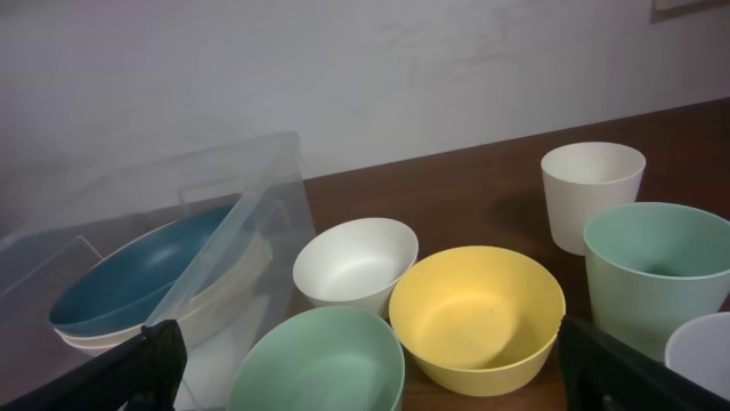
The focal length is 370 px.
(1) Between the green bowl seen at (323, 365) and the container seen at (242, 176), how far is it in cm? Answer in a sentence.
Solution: The distance from the container seen at (242, 176) to the green bowl seen at (323, 365) is 24.5 centimetres.
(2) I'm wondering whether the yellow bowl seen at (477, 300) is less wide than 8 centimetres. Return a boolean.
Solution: false
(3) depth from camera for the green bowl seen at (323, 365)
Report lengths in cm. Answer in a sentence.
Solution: The green bowl seen at (323, 365) is at a depth of 29.6 centimetres.
